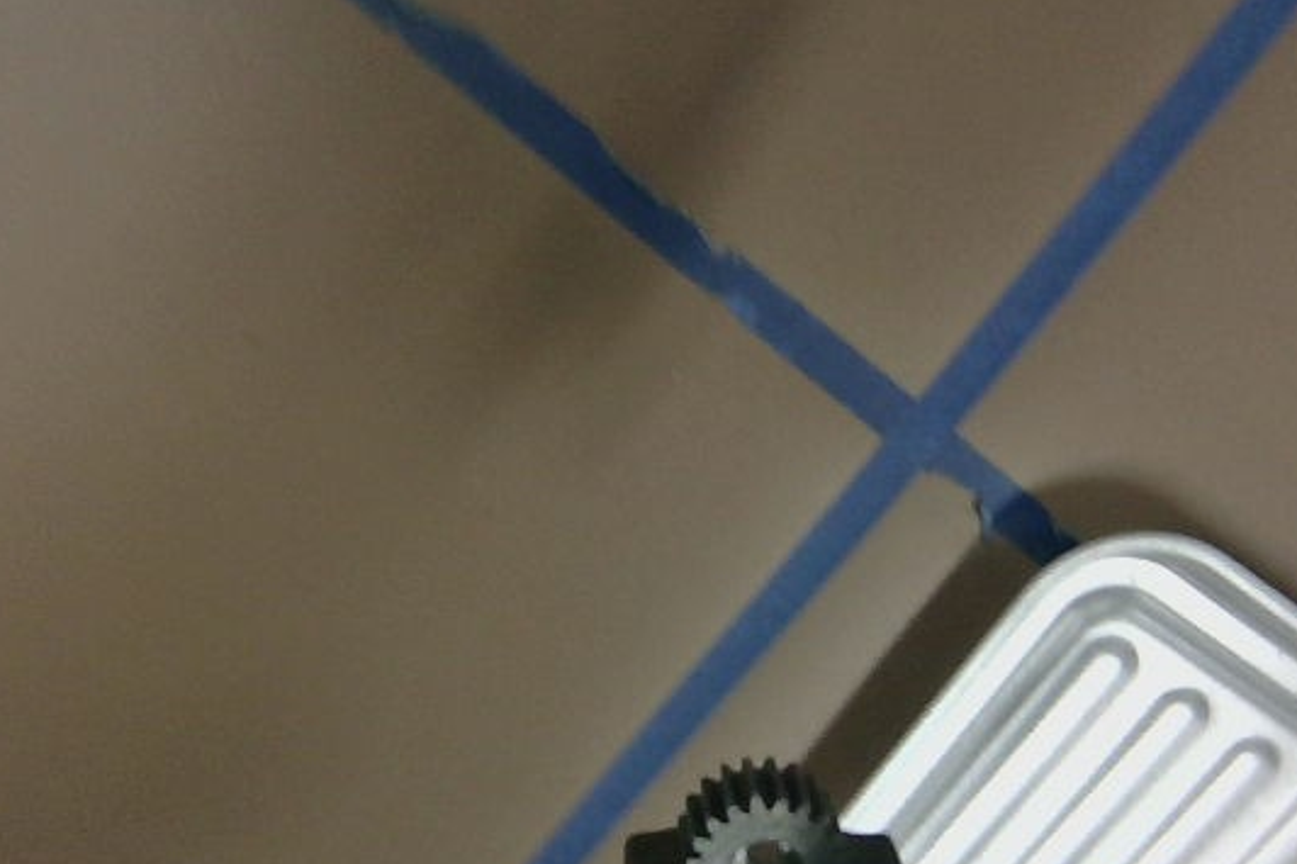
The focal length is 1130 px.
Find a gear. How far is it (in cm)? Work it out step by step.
Position in the image: (760, 828)
Endpoints: (690, 856), (830, 843)
Apparent span = sqrt((830 - 690)**2 + (856 - 843)**2) = 141 px
Physical span ~ 1.8 cm
Distance from the camera = focal length * physical span / apparent span = 1130 * 1.8 / 141 = 14.4 cm
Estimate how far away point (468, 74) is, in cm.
21.0
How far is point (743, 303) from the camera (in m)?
0.221
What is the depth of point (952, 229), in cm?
21.6
